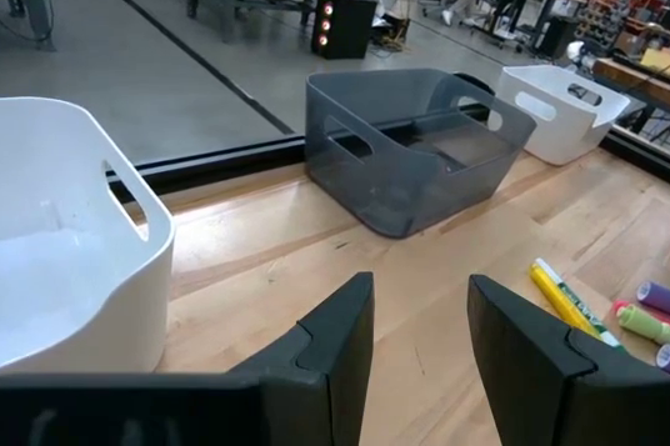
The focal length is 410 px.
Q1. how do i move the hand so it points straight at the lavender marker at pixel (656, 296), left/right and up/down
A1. Right 21.0 cm and down 11.6 cm.

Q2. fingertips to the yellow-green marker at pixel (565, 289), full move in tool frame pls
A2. Right 12.6 cm, down 10.1 cm and forward 18.4 cm.

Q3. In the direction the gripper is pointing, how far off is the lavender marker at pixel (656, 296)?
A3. 19.8 cm.

